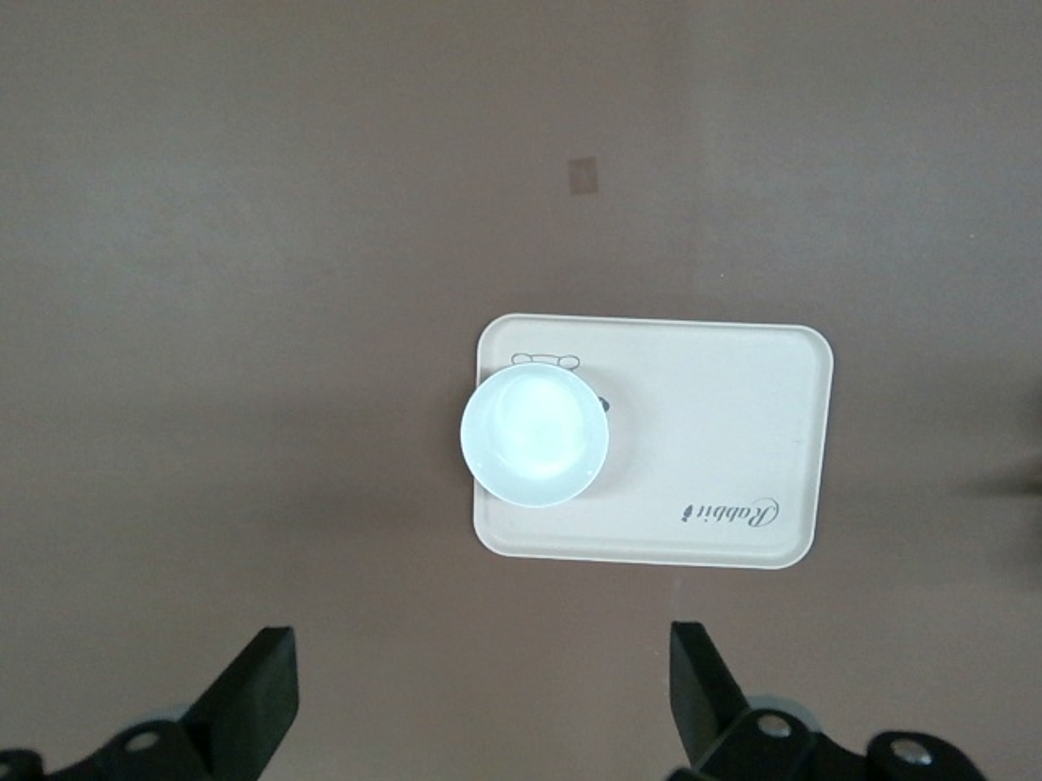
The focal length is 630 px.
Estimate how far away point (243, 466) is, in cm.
57.9
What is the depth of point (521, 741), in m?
0.611
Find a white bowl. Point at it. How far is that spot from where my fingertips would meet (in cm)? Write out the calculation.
Where the fingertips would meet: pixel (486, 636), depth ≈ 16.4 cm
White bowl: pixel (533, 431), depth ≈ 54.5 cm
Ahead = object depth − fingertip depth = 54.5 − 16.4 = 38.1 cm
Right of the fingertips ≈ 1.6 cm
Down from the fingertips ≈ -3.3 cm
Straight-line distance = √(ahead² + right² + down²) = √(38.1² + 1.6² + (-3.3)²) = 38.3 cm
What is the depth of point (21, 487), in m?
0.590
